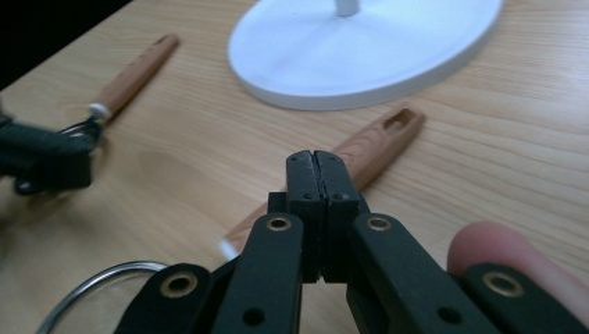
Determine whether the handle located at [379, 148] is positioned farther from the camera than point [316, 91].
no
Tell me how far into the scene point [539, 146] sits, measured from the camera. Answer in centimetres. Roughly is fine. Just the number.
14
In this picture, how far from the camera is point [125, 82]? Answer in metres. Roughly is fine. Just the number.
0.27
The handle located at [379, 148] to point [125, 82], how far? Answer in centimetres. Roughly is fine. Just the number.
24
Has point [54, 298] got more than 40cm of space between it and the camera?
no
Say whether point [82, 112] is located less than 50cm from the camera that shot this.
yes
